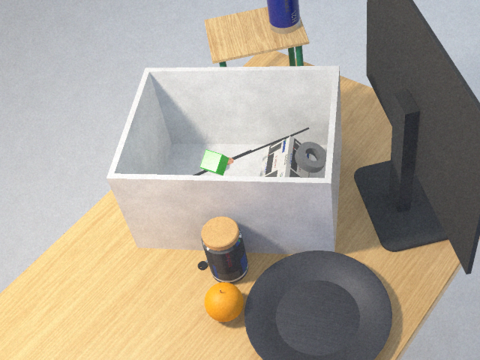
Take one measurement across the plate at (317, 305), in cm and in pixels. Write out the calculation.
True size ≈ 25.9 cm
Edge pixels: (245, 305), (390, 305)
Size in the image = 390 - 245 = 145 px
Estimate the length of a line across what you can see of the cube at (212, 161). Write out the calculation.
True size ≈ 4.8 cm
Edge pixels: (202, 158), (226, 166)
Size in the image = √((226 - 202)² + (166 - 158)²) = 25 px
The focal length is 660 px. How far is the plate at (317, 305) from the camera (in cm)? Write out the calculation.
Depth = focal length × true size / size in the image = 660 × 25.9 / 145 = 117.9 cm
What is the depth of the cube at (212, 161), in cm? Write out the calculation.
Depth = focal length × true size / size in the image = 660 × 4.8 / 25 = 126.7 cm
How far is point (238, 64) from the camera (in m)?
2.87
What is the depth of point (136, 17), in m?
3.20
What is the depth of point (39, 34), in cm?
322.1
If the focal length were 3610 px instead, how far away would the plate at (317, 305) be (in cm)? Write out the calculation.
Depth = focal length × true size / size in the image = 3610 × 25.9 / 145 = 644.8 cm
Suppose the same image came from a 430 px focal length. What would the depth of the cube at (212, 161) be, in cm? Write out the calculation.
Depth = focal length × true size / size in the image = 430 × 4.8 / 25 = 82.6 cm
